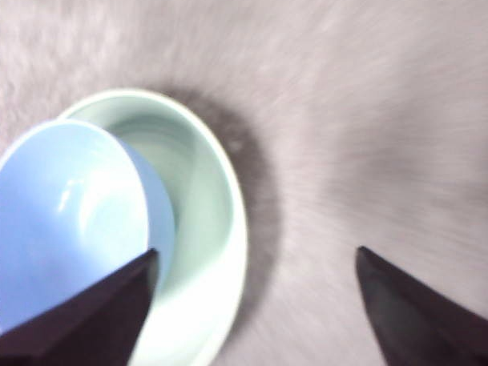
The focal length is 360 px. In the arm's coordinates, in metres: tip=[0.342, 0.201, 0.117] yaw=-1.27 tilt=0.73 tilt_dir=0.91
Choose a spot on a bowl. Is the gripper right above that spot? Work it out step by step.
Bowl: at (66, 214)
Spot straight below the gripper: (329, 256)
Gap right in the image ≈ -0.175 m
Gap up in the image ≈ 0.025 m
Image right, in the arm's axes = (cos(yaw), sin(yaw)) = (cos(-1.27), sin(-1.27)) = (0.296, -0.955)
Image up, in the arm's axes = (-sin(yaw), cos(yaw)) = (0.955, 0.296)
Move = gap right × image right + gap up × image up = -0.175 × (0.296, -0.955) + 0.025 × (0.955, 0.296) = (-0.028, 0.175) m
Target = tip + move = (0.342, 0.201) + (-0.028, 0.175) = (0.314, 0.376) m
Distance to move = √((-0.028)² + 0.175²) = 0.177 m
Lined up (within 0.02 m)? 0.177 ≥ 0.02, so no
